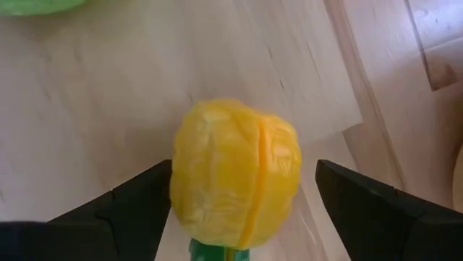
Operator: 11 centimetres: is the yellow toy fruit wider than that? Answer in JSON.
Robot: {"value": false}
